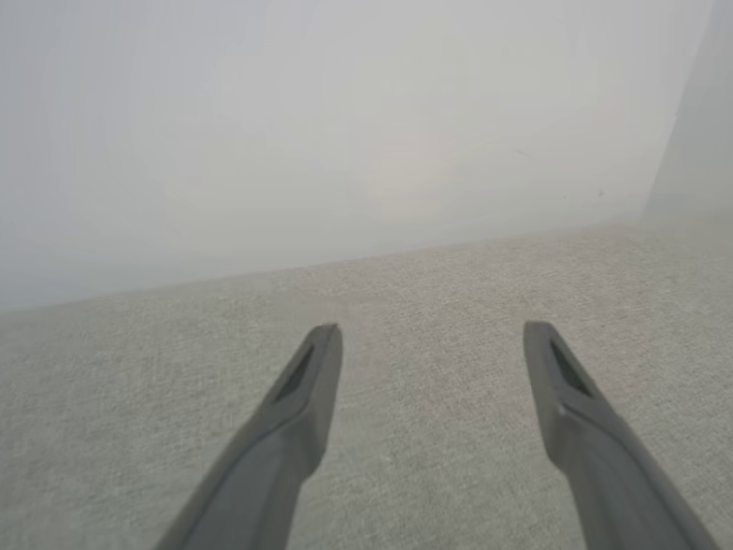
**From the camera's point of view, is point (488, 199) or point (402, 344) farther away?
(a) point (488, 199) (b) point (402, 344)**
(a)

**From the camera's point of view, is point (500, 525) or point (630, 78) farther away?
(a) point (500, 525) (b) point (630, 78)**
(b)

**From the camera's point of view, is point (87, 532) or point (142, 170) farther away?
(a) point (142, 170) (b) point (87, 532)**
(a)

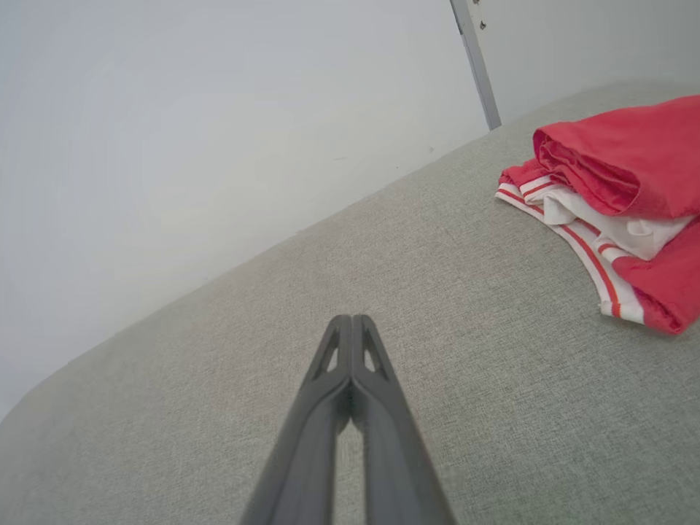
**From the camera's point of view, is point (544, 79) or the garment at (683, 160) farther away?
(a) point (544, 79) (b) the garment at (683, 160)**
(a)

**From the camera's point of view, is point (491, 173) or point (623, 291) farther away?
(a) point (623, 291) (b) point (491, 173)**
(b)

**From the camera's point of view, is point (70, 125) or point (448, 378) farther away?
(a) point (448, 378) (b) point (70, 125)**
(b)

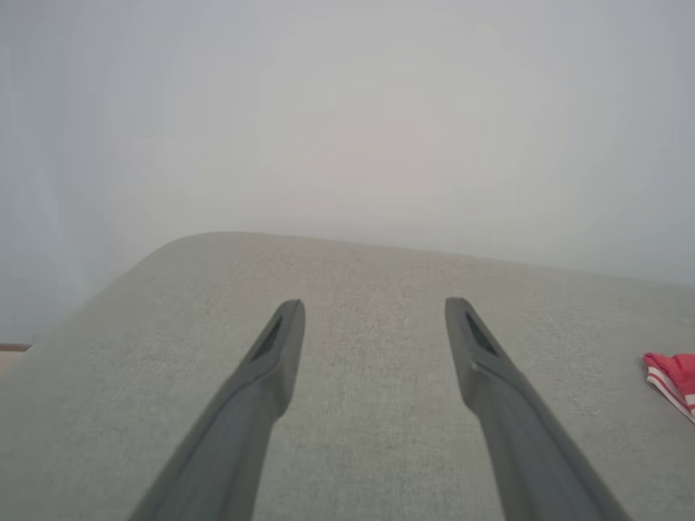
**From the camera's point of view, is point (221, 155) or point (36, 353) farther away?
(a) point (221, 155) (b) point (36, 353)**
(a)

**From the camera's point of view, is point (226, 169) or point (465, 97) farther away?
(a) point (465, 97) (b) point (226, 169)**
(b)

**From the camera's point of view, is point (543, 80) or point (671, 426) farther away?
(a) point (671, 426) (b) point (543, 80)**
(b)

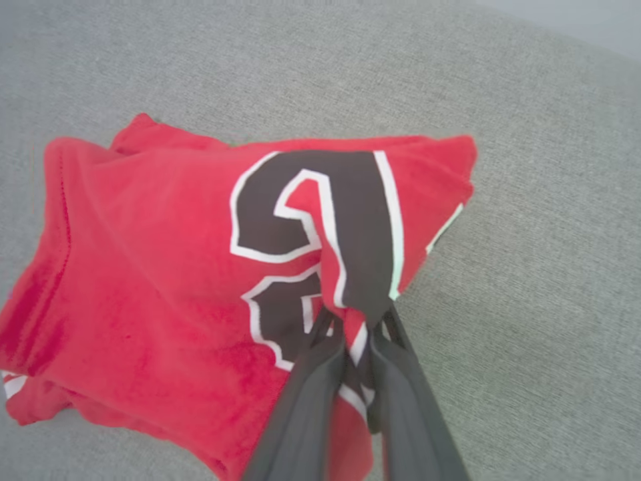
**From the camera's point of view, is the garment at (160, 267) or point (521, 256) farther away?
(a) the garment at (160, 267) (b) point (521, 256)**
(b)

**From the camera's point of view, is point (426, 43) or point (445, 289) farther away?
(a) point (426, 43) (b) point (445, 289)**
(a)

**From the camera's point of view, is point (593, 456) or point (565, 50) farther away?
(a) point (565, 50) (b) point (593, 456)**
(a)

